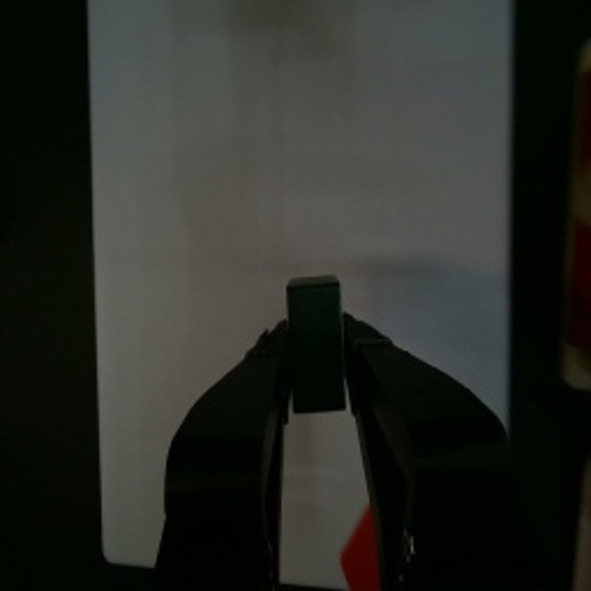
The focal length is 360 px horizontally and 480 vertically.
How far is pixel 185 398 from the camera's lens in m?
0.242

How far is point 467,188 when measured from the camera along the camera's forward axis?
207 mm

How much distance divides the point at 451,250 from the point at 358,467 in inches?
4.51

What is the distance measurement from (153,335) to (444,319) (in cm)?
18.6

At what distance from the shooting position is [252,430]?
7.9 centimetres

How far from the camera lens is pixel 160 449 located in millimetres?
247

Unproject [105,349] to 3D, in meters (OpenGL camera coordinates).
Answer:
(-0.133, -0.028, -0.248)

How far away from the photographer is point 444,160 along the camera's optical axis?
8.20 inches

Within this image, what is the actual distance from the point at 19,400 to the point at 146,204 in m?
0.147

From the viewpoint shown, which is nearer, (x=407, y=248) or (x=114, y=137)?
(x=407, y=248)

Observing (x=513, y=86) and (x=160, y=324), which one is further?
(x=160, y=324)

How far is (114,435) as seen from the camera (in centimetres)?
25.1

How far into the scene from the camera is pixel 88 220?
24.4cm

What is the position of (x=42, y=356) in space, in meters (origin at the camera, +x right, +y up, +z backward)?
(-0.182, -0.032, -0.255)

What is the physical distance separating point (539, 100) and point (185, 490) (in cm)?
23.1

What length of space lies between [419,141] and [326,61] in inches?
2.59

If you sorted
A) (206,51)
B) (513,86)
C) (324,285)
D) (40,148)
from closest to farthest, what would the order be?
(324,285)
(513,86)
(206,51)
(40,148)

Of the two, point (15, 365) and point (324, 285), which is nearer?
point (324, 285)

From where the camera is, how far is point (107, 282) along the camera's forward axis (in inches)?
9.62

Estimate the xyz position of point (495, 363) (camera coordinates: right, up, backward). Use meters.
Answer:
(0.116, -0.030, -0.211)

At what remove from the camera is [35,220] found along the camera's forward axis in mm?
250

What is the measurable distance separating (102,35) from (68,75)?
0.031 m

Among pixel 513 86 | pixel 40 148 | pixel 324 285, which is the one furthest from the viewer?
pixel 40 148
